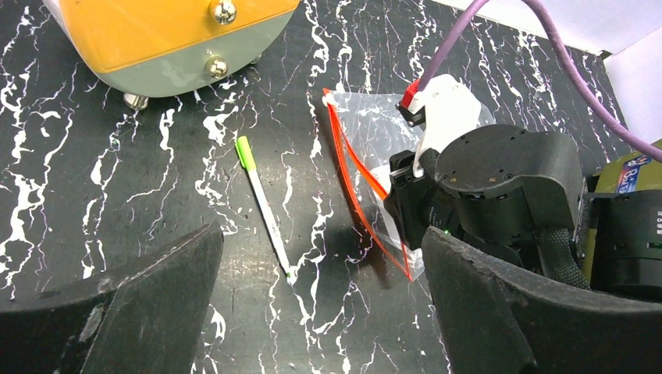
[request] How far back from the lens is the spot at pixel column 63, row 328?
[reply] Somewhere near 6.1 cm.
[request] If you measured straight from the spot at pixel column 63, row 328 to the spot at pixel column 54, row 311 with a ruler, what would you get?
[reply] Around 0.4 cm, point to point.
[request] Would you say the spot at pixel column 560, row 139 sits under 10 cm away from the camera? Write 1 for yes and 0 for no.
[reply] 0
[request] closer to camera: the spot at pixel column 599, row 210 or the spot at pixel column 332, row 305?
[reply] That's the spot at pixel column 599, row 210.
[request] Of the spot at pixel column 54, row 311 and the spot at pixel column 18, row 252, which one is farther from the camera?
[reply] The spot at pixel column 18, row 252, by depth.
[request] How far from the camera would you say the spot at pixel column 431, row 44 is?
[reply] About 58.8 cm from the camera.
